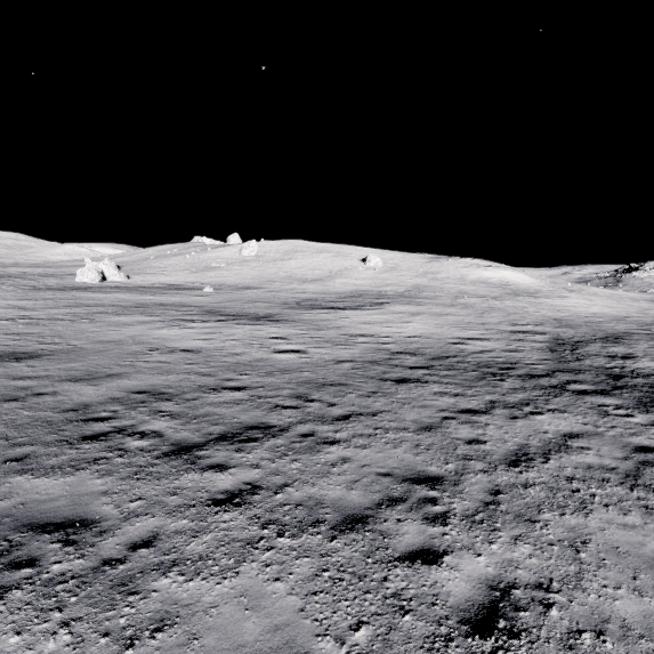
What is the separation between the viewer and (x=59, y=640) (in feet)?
13.1

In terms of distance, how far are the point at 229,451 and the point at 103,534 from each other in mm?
2744

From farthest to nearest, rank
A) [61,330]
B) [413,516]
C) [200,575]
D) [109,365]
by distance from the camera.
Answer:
[61,330] > [109,365] > [413,516] > [200,575]

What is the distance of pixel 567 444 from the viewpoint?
28.2ft

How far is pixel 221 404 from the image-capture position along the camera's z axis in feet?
34.7

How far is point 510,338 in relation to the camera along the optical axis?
22669 mm

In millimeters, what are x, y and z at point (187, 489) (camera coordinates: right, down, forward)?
(-2435, 2839, 6604)

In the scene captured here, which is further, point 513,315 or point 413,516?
point 513,315

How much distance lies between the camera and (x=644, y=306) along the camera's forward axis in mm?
51746

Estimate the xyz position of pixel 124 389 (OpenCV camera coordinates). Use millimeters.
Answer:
(-6224, 1926, 11580)

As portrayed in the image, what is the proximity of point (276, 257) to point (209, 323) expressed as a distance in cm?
4761

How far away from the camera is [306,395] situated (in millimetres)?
11505

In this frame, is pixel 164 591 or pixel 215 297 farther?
pixel 215 297

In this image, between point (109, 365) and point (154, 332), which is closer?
point (109, 365)

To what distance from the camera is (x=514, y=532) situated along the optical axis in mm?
5651

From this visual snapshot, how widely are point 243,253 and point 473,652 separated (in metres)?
71.0

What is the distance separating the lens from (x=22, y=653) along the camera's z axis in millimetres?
3864

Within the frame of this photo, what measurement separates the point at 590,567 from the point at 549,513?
1.14m

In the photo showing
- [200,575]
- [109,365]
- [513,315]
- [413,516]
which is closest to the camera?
[200,575]

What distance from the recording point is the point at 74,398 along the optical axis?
35.2ft

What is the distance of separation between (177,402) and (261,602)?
23.7ft

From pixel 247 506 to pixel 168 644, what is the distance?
2262 mm

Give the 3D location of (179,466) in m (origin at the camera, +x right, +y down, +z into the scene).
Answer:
(-2.86, 2.71, 7.33)
